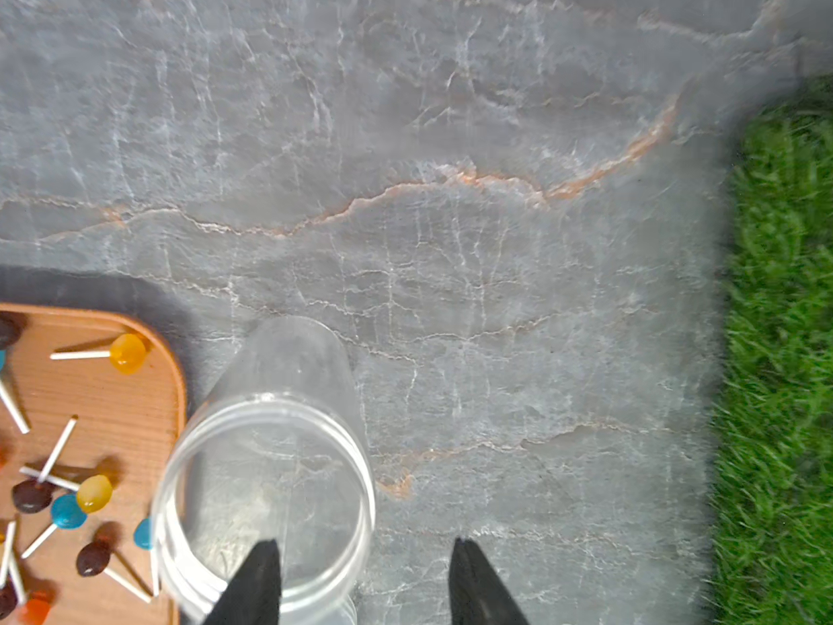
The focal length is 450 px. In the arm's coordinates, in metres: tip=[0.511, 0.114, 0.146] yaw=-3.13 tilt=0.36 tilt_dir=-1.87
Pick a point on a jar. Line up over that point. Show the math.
Jar: pixel (265, 452)
Where the gripper would land: (333, 393)
Error right in the image ~ -0.034 m
Error up in the image ~ -0.028 m
Image right, in the arm's axes = (cos(yaw), sin(yaw)) = (cos(-3.13), sin(-3.13)) = (-1.000, -0.012)
Image up, in the arm's axes = (-sin(yaw), cos(yaw)) = (0.012, -1.000)
Move = error right * image right + error up * image up = -0.034 * (-1.000, -0.012) + (-0.028) * (0.012, -1.000) = (0.034, 0.028) m
Goal = tip + move = (0.511, 0.114) + (0.034, 0.028) = (0.545, 0.142) m
Distance to move = sqrt(0.034**2 + 0.028**2) = 0.044 m
Lined up to begin with (within 0.02 m)? 0.044 >= 0.02, so no
